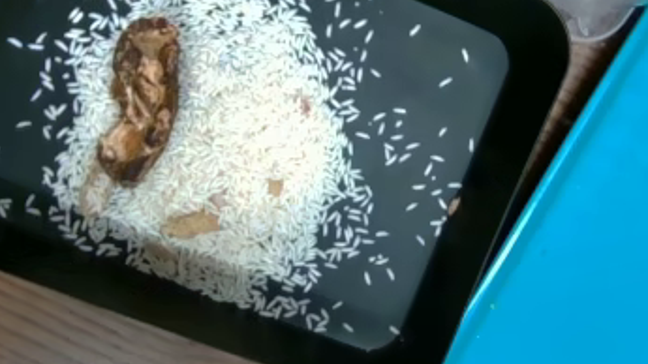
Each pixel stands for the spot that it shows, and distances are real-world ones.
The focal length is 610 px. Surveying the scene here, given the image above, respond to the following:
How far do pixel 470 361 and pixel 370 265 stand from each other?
0.072 meters

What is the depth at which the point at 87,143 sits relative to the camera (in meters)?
0.279

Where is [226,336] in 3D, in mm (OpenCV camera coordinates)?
(-44, 69, 270)

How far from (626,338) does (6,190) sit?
31.4cm

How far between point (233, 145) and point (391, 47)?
0.284 ft

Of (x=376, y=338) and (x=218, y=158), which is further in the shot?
(x=376, y=338)

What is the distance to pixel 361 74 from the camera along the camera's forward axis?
0.289 meters

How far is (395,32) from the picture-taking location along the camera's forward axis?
11.38 inches

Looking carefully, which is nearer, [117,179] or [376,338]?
[117,179]

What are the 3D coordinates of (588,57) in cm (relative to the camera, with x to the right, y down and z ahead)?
(12.8, -6.0, 30.1)

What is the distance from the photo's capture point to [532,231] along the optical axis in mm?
301

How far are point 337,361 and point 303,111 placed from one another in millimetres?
121

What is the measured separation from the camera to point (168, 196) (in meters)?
0.282

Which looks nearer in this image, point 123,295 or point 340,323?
point 123,295

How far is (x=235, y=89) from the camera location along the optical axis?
0.281 metres

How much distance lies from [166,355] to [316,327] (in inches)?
2.97

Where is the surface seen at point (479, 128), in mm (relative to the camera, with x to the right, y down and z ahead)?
(75, -25, 296)

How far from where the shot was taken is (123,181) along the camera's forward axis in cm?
27.1

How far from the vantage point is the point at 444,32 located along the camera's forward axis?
11.45 inches

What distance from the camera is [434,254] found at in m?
0.299

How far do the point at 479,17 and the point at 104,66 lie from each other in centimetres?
17.2
